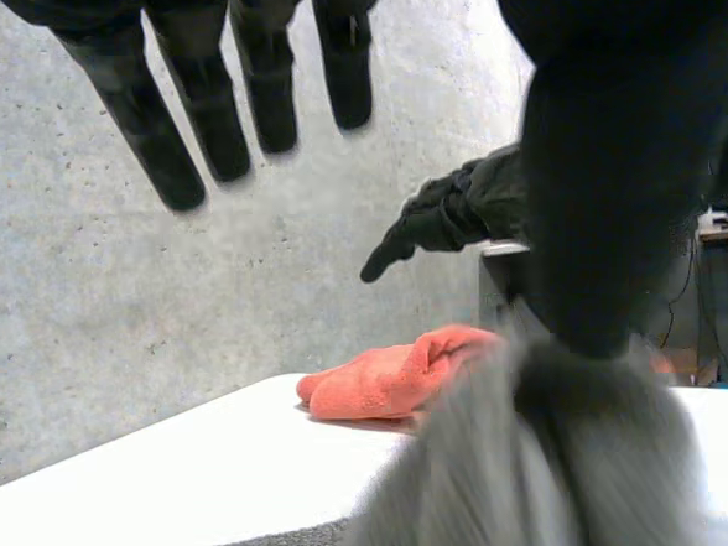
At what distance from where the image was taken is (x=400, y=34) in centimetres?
135.4

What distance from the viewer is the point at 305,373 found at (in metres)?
0.938

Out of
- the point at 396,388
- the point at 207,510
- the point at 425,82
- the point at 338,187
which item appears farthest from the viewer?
the point at 425,82

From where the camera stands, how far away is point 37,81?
0.599m

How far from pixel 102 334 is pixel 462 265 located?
1.128m

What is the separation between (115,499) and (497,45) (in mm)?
2076

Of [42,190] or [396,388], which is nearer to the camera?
[396,388]

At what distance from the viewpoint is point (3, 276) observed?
551 mm

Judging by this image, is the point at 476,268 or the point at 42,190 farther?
the point at 476,268

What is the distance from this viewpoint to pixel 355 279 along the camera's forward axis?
109.7 cm

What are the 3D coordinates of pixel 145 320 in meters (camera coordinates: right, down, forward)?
(-0.313, 0.067, 0.686)

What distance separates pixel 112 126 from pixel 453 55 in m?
1.272

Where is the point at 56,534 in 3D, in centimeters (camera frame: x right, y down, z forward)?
(-25.4, 21.6, 39.0)

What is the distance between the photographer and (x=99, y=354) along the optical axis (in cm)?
63.1

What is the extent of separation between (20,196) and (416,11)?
1239 mm

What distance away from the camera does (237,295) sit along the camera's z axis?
2.704 ft

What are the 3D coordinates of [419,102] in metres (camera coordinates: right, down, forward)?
(0.158, -0.492, 1.406)

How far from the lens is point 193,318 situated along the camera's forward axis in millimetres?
751

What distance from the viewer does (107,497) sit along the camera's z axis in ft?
1.482

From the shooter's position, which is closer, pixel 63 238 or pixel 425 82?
pixel 63 238

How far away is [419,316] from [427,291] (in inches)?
3.37

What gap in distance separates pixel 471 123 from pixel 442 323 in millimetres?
741

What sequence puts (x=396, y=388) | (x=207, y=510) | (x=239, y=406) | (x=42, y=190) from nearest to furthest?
(x=207, y=510) → (x=396, y=388) → (x=42, y=190) → (x=239, y=406)
